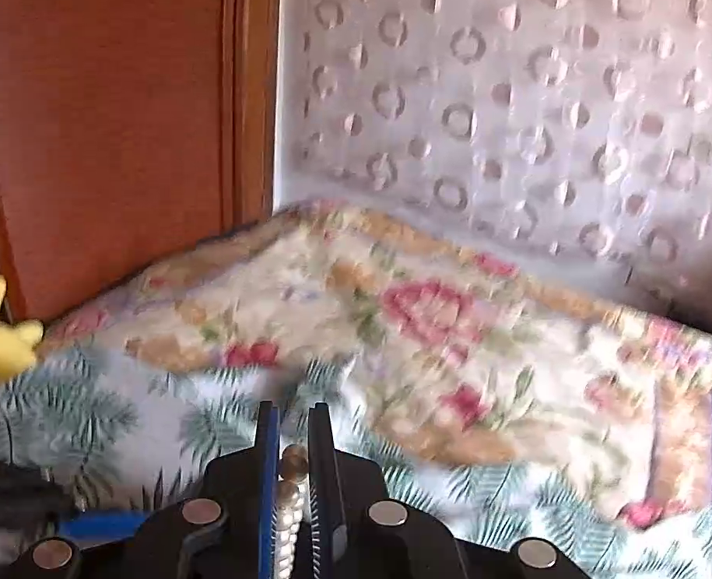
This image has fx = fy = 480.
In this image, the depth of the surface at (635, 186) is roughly 1.623 m.
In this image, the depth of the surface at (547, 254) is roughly 1.921 m.
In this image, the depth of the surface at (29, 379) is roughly 0.391 m.
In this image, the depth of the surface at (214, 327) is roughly 0.891 m.
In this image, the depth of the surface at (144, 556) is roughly 0.063 m.
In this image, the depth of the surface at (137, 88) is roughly 0.933 m.
